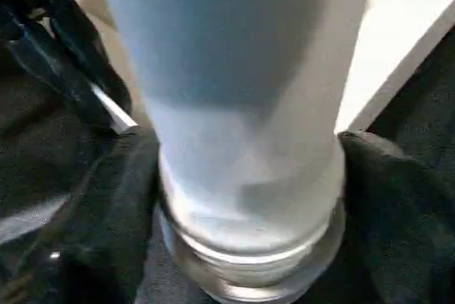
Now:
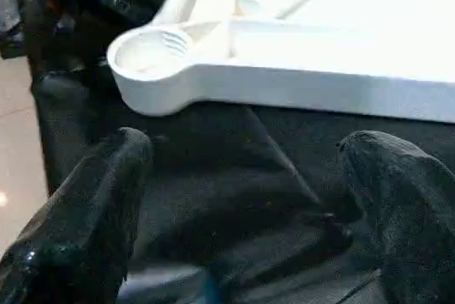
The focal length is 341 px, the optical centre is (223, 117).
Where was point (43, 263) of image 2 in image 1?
on the gripper
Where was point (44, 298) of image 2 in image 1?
on the gripper
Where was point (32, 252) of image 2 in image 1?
on the gripper
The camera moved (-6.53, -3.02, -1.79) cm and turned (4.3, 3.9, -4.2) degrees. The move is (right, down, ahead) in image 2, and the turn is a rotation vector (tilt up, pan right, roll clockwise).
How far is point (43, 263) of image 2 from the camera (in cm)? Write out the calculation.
In image 1: it moves with the camera, so can't triangulate
Depth ≈ 5.5 cm
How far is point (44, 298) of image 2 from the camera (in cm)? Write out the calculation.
In image 1: it moves with the camera, so can't triangulate
Depth ≈ 5.4 cm
